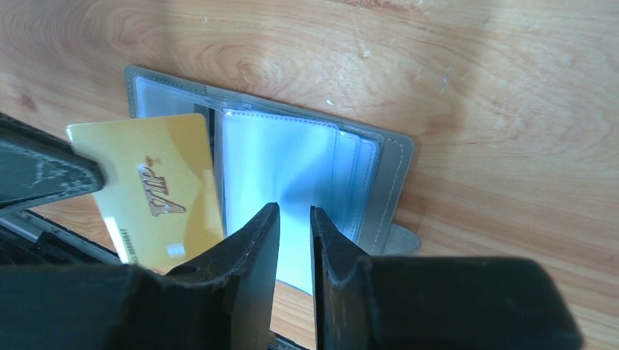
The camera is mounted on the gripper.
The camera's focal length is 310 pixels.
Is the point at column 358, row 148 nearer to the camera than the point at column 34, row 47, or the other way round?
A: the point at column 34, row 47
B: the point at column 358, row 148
B
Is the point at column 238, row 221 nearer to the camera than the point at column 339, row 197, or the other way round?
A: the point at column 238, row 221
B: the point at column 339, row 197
B
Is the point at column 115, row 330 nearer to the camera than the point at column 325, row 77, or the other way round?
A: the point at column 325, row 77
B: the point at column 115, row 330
B
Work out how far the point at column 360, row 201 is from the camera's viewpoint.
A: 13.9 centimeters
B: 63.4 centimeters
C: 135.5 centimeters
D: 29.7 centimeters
A
